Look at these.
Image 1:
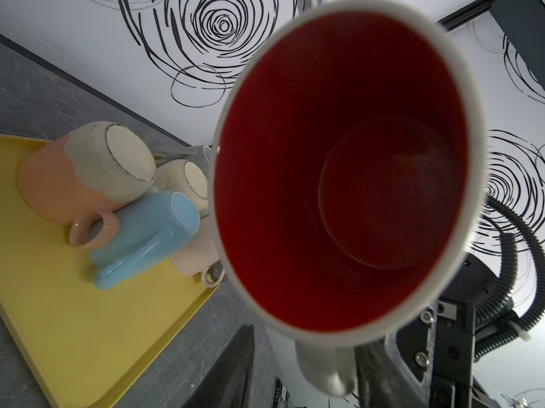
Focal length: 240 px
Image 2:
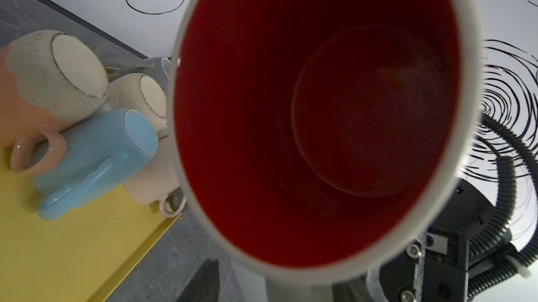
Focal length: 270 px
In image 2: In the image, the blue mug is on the left.
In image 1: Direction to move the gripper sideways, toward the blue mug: left.
